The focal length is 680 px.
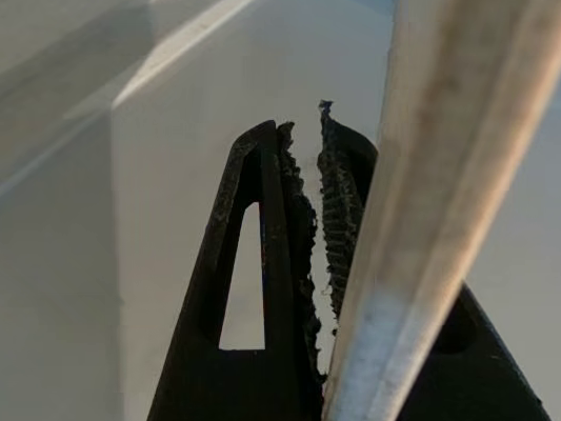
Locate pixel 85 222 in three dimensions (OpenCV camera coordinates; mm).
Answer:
(-96, 6, 333)

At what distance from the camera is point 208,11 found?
477mm

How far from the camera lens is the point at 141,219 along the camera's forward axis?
33.8 centimetres

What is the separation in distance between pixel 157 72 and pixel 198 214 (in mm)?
134

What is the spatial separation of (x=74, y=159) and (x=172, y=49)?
120 mm

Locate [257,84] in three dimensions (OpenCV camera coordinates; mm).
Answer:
(-15, -81, 437)

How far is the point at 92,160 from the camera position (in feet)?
1.20

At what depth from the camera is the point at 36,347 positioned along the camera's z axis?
0.28 meters

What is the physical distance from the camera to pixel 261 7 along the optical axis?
1.684ft

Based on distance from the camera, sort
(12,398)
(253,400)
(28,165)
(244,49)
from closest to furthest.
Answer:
(253,400), (12,398), (28,165), (244,49)

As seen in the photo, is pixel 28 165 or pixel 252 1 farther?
pixel 252 1

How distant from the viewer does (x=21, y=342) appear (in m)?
0.28

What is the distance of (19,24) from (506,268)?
11.24 inches

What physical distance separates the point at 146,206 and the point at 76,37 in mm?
138

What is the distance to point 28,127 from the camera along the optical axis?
14.09 inches

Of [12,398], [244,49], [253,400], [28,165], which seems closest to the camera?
[253,400]

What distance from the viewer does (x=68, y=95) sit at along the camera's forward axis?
38.4 centimetres

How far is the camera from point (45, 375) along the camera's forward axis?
0.885ft

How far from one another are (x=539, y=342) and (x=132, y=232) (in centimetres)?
19.2

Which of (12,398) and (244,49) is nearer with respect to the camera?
(12,398)

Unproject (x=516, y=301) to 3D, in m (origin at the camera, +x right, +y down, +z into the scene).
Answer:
(0.107, 0.041, 0.320)

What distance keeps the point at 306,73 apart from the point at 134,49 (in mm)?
114

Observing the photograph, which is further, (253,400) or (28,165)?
(28,165)
